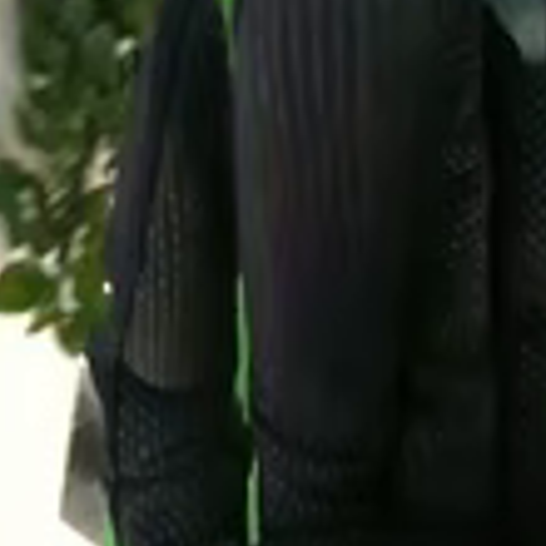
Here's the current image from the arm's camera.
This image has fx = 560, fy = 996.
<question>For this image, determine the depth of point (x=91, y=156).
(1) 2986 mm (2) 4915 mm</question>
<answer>(1) 2986 mm</answer>
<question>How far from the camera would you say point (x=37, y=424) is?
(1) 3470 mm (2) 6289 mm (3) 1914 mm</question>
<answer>(1) 3470 mm</answer>
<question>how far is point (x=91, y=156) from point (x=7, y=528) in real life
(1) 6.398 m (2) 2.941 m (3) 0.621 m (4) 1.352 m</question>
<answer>(4) 1.352 m</answer>
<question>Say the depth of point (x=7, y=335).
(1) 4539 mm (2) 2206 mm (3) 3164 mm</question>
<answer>(3) 3164 mm</answer>
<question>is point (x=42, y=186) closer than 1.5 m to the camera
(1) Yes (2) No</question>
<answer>(2) No</answer>
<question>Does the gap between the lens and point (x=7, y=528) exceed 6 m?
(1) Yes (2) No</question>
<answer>(2) No</answer>
